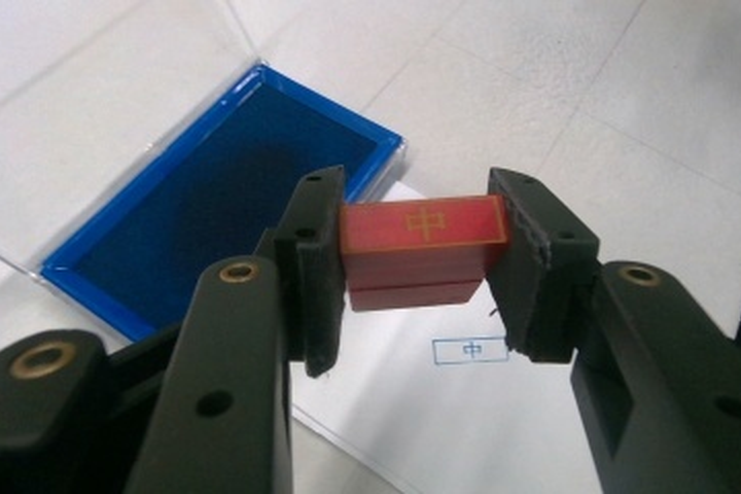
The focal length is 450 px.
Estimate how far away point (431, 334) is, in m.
0.179
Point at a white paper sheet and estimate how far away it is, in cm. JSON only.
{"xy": [484, 422], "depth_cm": 16.5}
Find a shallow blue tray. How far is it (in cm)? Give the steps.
Position in the image: (217, 202)
Endpoints: (105, 321), (337, 105)
Size in pixels = sqrt((337 - 105)**2 + (321 - 105)**2) = 317 px
Physical size ~ 13.1 cm
Depth = focal length * physical size / size in pixels = 450 * 13.1 / 317 = 18.6 cm
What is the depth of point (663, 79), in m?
0.257
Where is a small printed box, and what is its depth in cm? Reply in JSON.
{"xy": [472, 348], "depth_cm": 17.7}
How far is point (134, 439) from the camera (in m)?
0.064
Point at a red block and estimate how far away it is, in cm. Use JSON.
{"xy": [422, 239], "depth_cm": 9.7}
